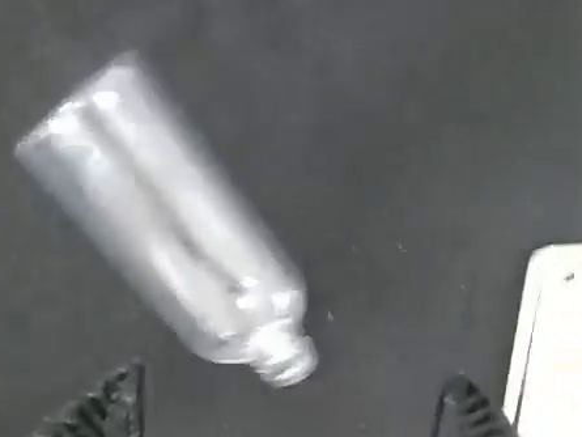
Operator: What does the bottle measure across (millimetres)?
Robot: 47mm
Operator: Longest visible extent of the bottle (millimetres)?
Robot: 126mm
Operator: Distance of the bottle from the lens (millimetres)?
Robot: 187mm
